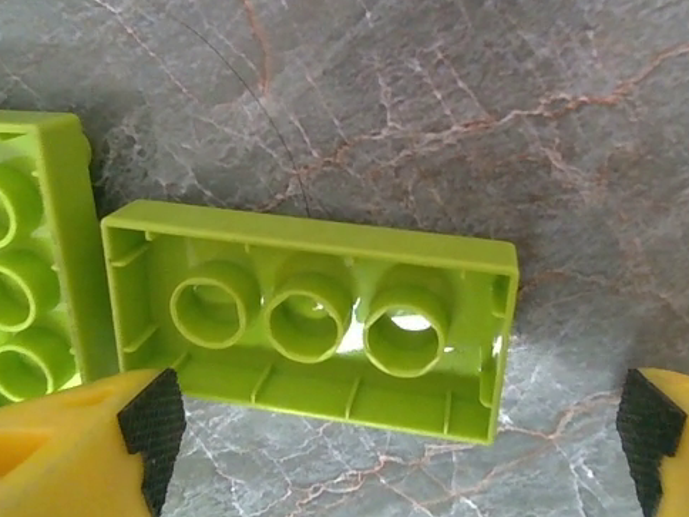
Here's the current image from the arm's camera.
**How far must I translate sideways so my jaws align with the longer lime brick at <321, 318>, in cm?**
1.3 cm left

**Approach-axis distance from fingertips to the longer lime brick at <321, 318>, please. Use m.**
0.007 m

